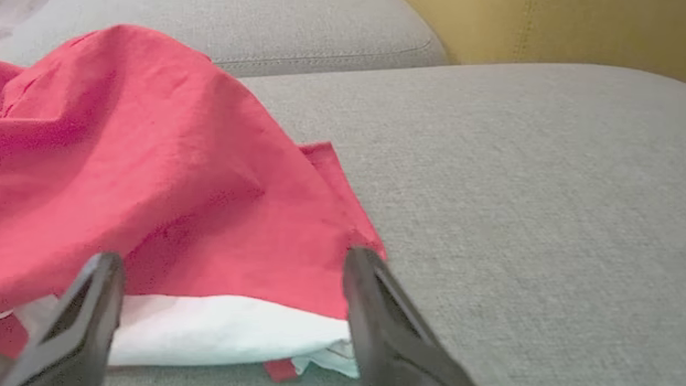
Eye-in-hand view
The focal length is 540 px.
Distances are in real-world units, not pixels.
**How distant is the spot at pixel (527, 19) from the spot at pixel (392, 217)? Tell me briefly.**
~0.424 metres

**Looking at this photo, what's the depth of the spot at pixel (490, 220)? Answer in a sentence.**
I'd say 0.274 metres.

**Say how far the spot at pixel (202, 373) is from the spot at pixel (82, 119). Tell me briefly.**
~0.132 metres

**Depth check: is the spot at pixel (527, 19) in front of the spot at pixel (82, 119) from the camera's point of view? True or false?**
False.

**I want the one farther from the camera, the spot at pixel (342, 25) or the spot at pixel (110, 40). Tell me briefly.**
Farther: the spot at pixel (342, 25)

**Tell me how far into the scene the spot at pixel (392, 217) sits, measured from the camera. Tell me briefly.**
0.268 metres from the camera.

**what is distance of the spot at pixel (202, 373) to the camera
Tell me briefly.**
Around 0.184 metres.

**Estimate the distance that separates the spot at pixel (110, 40) and the spot at pixel (342, 25). Tell me briefly.**
Around 0.441 metres.

